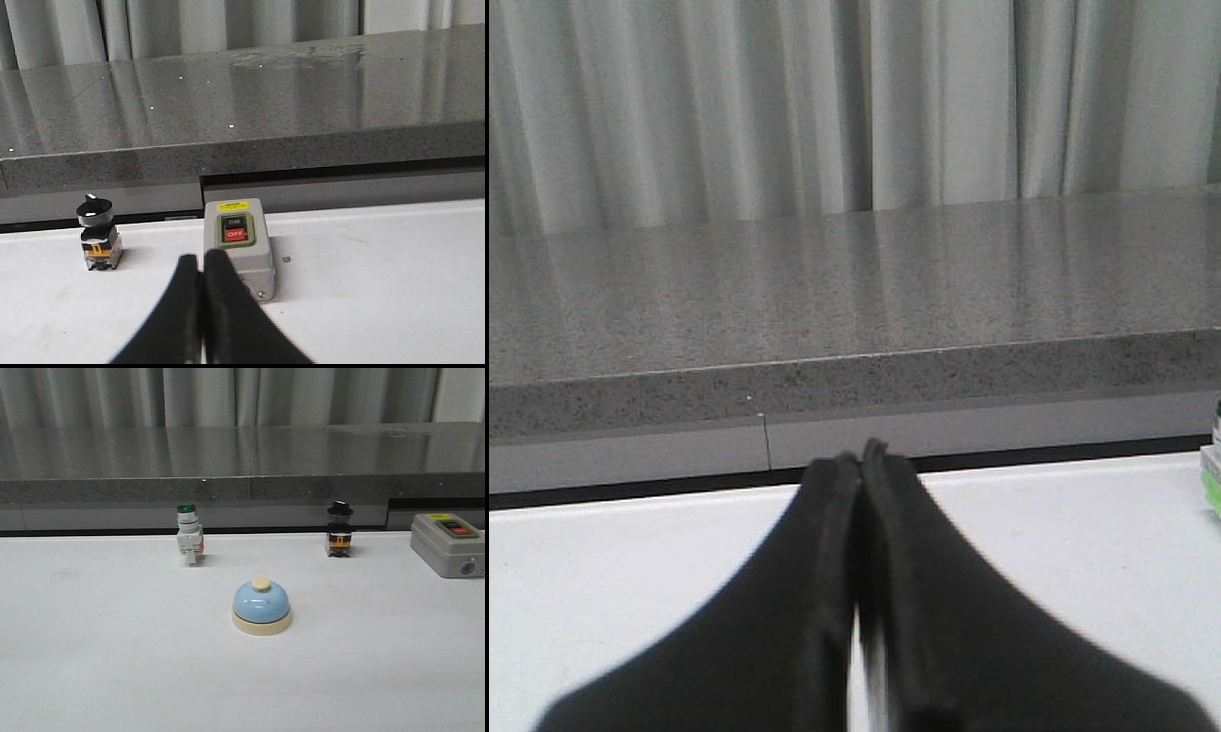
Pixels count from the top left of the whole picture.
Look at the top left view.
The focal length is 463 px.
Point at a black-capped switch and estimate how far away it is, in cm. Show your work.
Location: (99, 233)
Endpoints: (94, 195), (104, 269)
Apparent size = √((104 − 94)² + (269 − 195)²) = 75 px
True size ≈ 7.4 cm
Depth = focal length × true size / apparent size = 463 × 7.4 / 75 = 45.7 cm
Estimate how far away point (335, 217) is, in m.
0.51
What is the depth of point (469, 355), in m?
0.32
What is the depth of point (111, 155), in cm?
50.9
